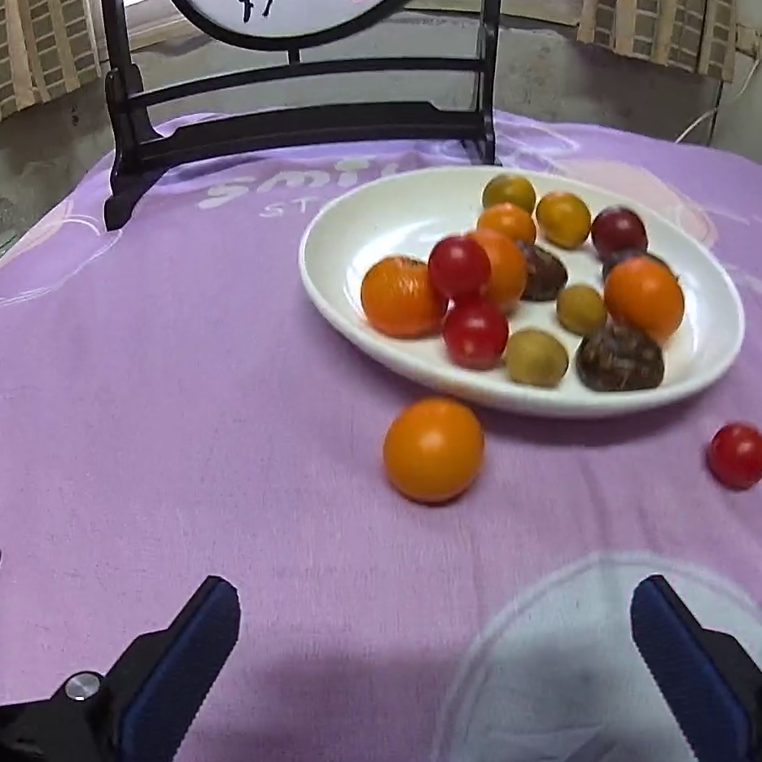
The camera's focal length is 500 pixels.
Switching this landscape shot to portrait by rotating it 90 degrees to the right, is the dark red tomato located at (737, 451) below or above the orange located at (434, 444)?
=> Below
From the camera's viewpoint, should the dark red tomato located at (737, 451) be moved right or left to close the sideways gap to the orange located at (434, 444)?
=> Left
